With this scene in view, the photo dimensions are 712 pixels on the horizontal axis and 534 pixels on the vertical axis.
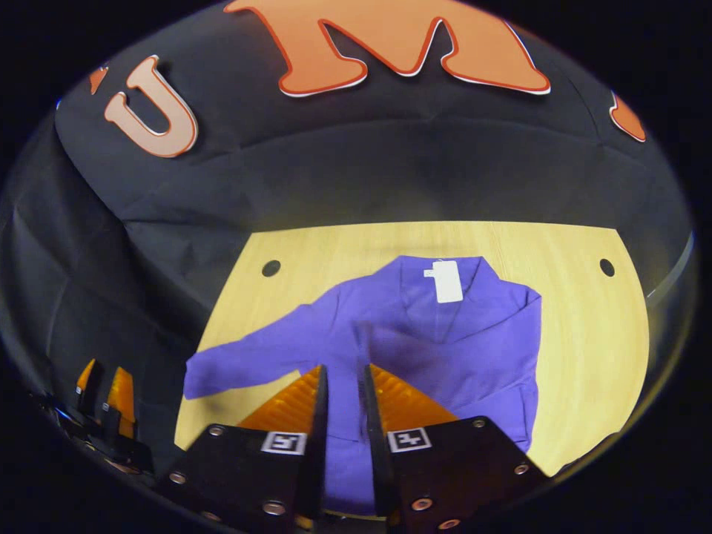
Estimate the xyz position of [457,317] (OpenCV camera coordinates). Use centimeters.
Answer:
(17.8, 9.7, 37.8)

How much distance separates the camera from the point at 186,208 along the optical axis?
1.662 feet

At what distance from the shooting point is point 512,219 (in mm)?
472

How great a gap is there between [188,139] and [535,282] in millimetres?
744

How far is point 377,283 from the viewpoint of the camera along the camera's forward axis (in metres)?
0.45

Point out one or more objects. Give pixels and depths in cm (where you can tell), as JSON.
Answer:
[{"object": "white tag", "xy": [446, 280], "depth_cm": 42.7}, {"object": "black cloth wall", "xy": [380, 170], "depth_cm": 39.0}, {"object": "light wooden table", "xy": [587, 356]}, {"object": "purple button-front garment", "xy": [454, 348], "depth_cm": 33.4}]

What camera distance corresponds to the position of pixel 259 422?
73 millimetres

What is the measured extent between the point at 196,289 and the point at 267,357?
1.552 feet

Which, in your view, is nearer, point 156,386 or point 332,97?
point 332,97

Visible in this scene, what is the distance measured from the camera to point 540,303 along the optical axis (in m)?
0.34

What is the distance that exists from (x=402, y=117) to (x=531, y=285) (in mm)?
413

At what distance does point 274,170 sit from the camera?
0.40 metres

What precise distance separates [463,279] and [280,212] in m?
0.44

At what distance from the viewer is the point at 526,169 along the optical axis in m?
0.31

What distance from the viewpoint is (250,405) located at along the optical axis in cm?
34.0

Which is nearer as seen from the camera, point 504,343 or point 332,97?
point 332,97

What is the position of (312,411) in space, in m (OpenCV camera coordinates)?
(-0.018, 0.073, 0.087)

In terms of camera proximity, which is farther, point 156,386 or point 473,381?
point 156,386
